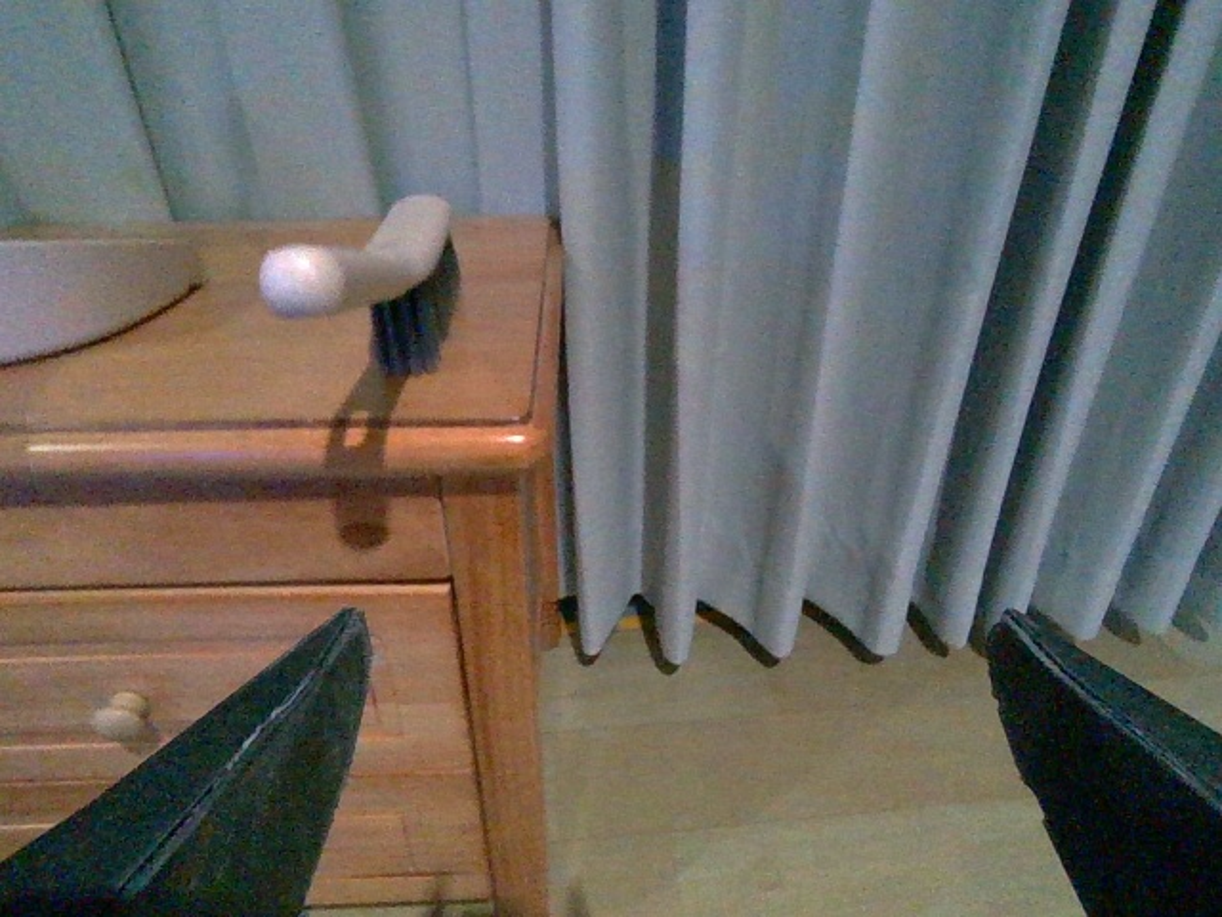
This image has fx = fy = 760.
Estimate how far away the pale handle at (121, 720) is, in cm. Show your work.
Actual size ≈ 2.6 cm
Opposite edges: (121, 692), (121, 740)
Size in pixels = 740 - 692 = 48 px
Depth = focal length × actual size / size in pixels = 760 × 2.6 / 48 = 41.2 cm
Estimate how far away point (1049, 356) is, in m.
0.733
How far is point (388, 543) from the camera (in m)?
0.381
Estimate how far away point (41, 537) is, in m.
0.368
